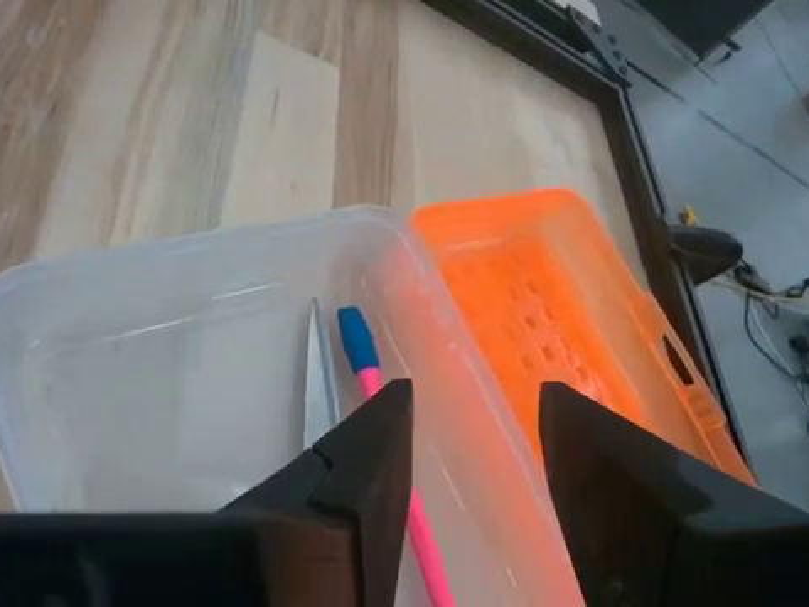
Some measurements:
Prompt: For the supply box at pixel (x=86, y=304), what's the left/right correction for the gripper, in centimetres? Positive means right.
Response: -10.6

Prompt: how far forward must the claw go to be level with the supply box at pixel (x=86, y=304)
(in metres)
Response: 0.048

